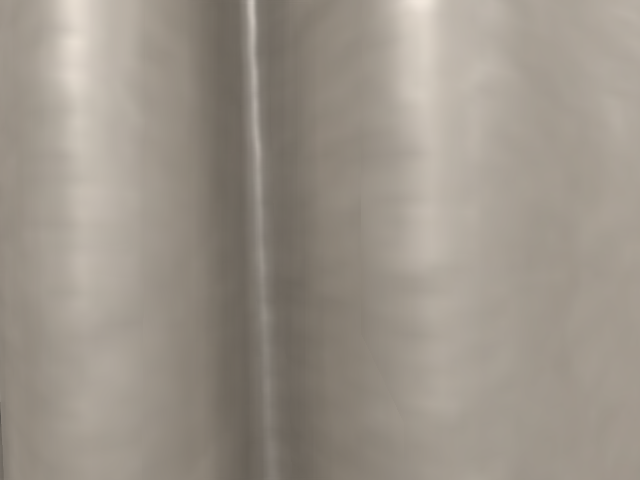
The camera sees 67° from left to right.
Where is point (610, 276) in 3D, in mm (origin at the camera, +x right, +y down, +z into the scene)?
(130, 16, 216)

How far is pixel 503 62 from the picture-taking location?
18.0cm

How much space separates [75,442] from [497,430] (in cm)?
15.4

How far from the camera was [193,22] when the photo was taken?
20.7 centimetres

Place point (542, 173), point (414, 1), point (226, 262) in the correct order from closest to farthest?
point (414, 1), point (542, 173), point (226, 262)

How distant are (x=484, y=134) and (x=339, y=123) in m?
0.055

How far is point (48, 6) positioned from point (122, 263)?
9.4 centimetres

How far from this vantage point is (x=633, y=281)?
0.732ft

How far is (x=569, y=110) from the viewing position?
20.1 centimetres

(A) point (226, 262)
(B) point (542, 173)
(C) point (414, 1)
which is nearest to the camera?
(C) point (414, 1)

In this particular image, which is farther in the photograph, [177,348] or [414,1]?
[177,348]

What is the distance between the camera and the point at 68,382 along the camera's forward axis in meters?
0.174

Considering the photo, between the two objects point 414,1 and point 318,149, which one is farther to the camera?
point 318,149

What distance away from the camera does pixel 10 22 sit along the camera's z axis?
18.5cm

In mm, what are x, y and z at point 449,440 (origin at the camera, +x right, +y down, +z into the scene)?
(46, 71, 171)

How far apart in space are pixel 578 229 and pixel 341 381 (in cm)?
11.9

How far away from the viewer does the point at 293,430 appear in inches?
9.20

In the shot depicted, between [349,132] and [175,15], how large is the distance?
8.7 centimetres

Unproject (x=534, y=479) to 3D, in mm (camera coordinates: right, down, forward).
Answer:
(84, 93, 189)

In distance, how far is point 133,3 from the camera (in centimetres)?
18.2

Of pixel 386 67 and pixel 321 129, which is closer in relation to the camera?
pixel 386 67

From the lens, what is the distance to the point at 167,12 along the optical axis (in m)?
0.195

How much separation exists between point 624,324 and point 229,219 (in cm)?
18.8
